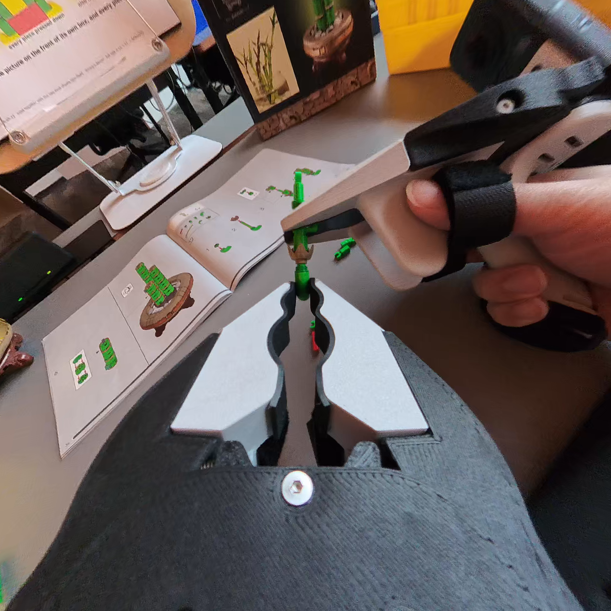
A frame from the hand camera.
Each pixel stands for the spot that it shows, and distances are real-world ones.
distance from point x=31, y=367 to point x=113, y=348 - 0.12 metres
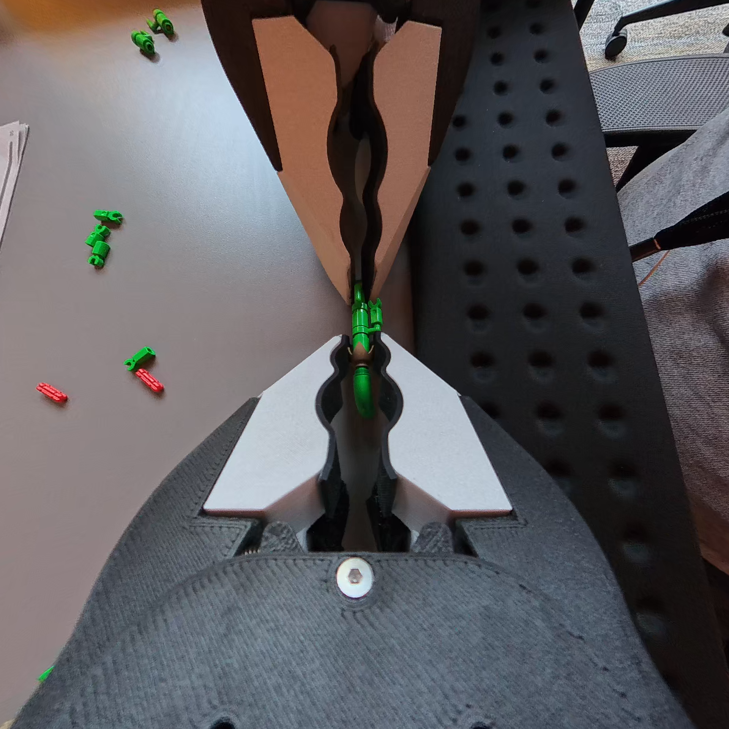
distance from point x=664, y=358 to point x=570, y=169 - 0.11 metres
